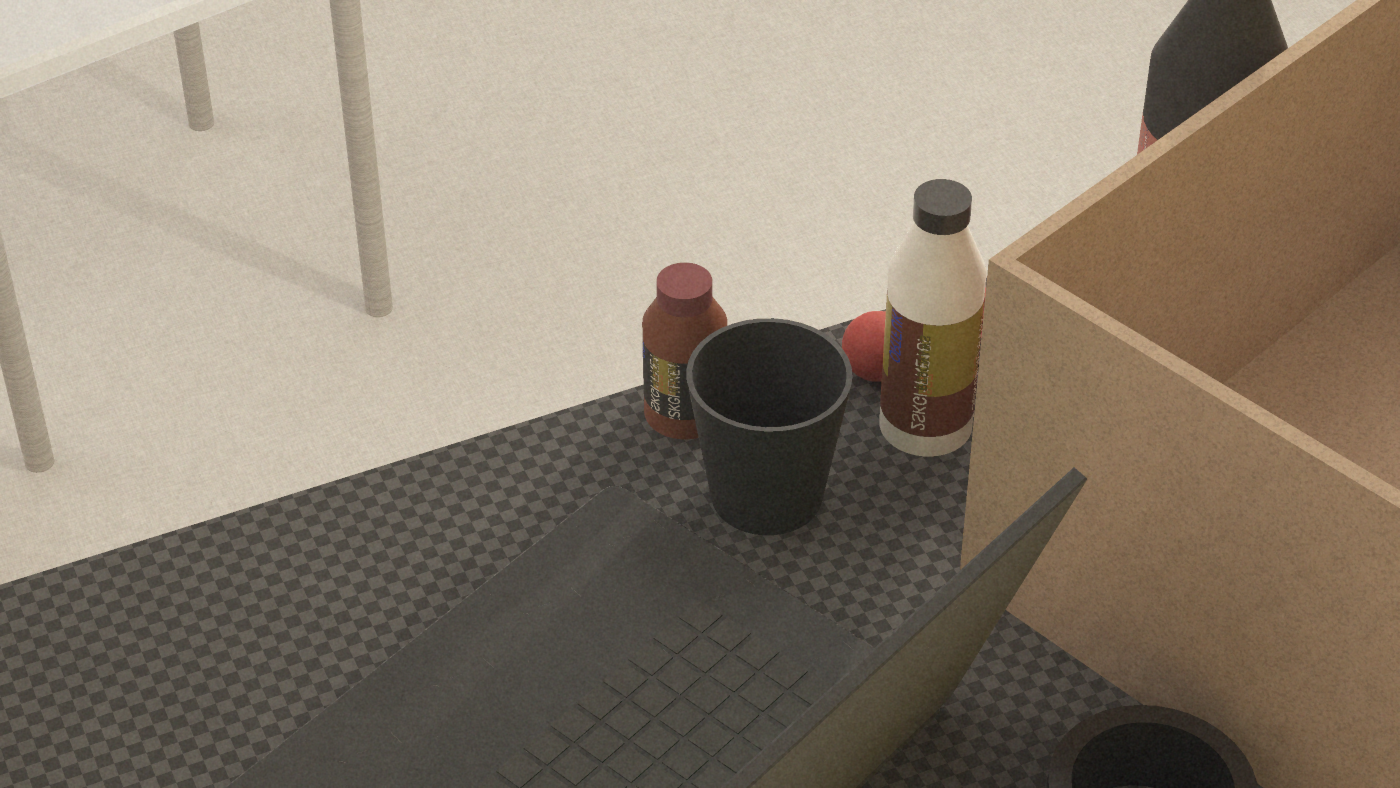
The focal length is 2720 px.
the cup near column 768, row 393 major axis length: 0.1 m
camera depth of the bottle near column 675, row 344: 1.5 m
